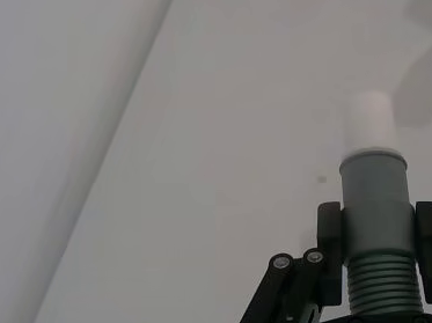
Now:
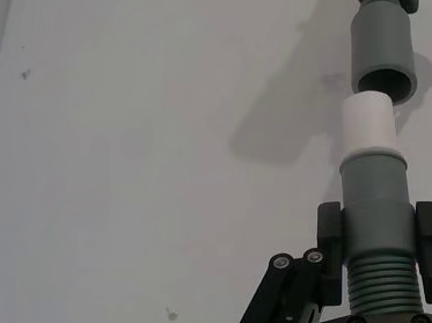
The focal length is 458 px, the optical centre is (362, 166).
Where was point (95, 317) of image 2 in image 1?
[261, 162]
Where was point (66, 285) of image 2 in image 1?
[241, 127]
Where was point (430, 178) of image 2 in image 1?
out of view
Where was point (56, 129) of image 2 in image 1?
out of view
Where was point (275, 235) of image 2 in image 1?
out of view
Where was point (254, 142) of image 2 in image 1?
out of view
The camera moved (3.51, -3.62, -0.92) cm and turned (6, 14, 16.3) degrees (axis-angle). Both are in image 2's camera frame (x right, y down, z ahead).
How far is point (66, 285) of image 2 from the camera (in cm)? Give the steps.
In image 1: (241, 127)
Lens distortion: small
With the camera's turn undone = (241, 127) rotated by (-6, -14, -16.3) degrees = (112, 229)
Disparity in y = 229 - 285 = -56 px
Pixels from centre = 229 - 166 = 63 px
Depth = (focal length × move down - pixels from centre × move ahead) / disparity = (458 × (-3.62) - 63 × (-0.92)) / (-56) = (-1657.96 - (-57.96)) / (-56) = -1600 / (-56) = 28.6 cm
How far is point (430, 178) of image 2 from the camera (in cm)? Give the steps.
In image 1: out of view, so can't triangulate
Estimated depth ≈ 28.9 cm
